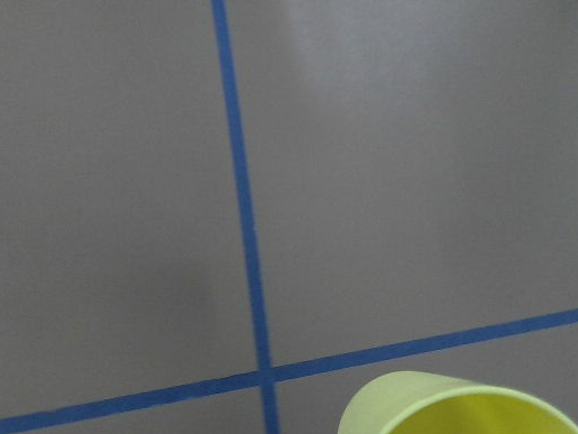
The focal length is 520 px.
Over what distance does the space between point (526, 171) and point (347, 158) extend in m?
0.15

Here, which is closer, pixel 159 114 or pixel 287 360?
pixel 287 360

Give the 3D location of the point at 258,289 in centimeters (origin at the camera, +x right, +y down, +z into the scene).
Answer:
(-2.1, 5.0, 35.9)

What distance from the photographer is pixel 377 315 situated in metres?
0.37

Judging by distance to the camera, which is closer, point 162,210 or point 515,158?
point 162,210

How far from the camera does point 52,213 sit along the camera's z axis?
1.152ft

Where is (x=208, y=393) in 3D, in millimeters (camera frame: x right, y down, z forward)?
(-52, 115, 339)

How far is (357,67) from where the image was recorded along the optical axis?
0.41m

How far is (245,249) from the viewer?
0.36 meters

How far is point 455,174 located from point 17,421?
343 mm

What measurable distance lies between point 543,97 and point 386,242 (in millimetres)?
190

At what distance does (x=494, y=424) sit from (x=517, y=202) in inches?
9.05

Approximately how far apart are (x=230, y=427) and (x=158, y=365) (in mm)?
62

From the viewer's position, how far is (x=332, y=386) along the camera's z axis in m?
0.35

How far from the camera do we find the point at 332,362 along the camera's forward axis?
35.5 centimetres

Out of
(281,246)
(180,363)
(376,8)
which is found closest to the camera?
(180,363)

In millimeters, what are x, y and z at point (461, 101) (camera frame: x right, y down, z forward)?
(139, -93, 416)

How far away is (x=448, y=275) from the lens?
382 mm

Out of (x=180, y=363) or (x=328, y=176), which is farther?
(x=328, y=176)

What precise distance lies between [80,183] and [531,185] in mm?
337

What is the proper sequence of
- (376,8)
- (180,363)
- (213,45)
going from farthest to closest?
1. (376,8)
2. (213,45)
3. (180,363)

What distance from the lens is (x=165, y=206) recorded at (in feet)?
1.19

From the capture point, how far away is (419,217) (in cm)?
38.9
